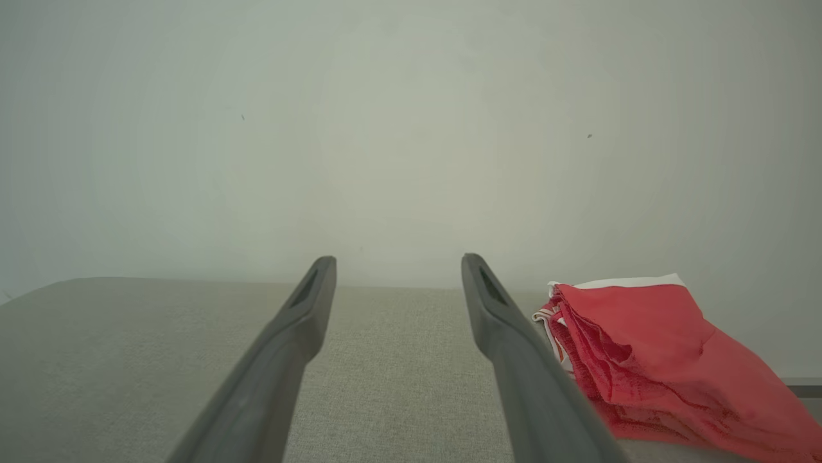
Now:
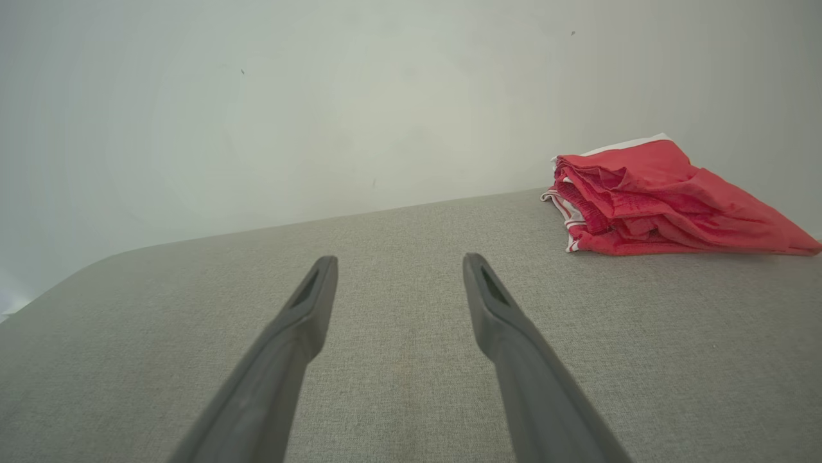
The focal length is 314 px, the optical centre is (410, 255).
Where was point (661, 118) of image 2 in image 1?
[672, 234]
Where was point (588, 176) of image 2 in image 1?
[586, 329]
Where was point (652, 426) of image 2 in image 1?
out of view
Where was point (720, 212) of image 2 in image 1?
[736, 417]
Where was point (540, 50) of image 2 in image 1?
[553, 148]
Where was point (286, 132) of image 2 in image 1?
[277, 184]
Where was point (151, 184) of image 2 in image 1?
[130, 210]
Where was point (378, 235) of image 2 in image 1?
[343, 334]
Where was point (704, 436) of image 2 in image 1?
out of view
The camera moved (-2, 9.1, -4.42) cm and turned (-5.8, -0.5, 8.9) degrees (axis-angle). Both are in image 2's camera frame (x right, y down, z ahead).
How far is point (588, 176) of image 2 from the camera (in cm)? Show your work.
Match in image 1: (586, 329)
Lens distortion: small
With the camera's turn undone = (586, 329) rotated by (5.8, 0.5, -8.9) degrees = (594, 269)
Disparity in y = 269 - 176 = 93 px
Pixels from centre = 269 - 255 = 14 px
Depth = (focal length × move down - pixels from centre × move ahead) / disparity = (314 × 9.1 - 14 × (-4.42)) / 93 = (2857.4 - (-61.88)) / 93 = 2919.28 / 93 = 31.4 cm
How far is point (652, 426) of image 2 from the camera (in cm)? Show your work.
Match in image 1: out of view, so can't triangulate
Estimated depth ≈ 17.1 cm
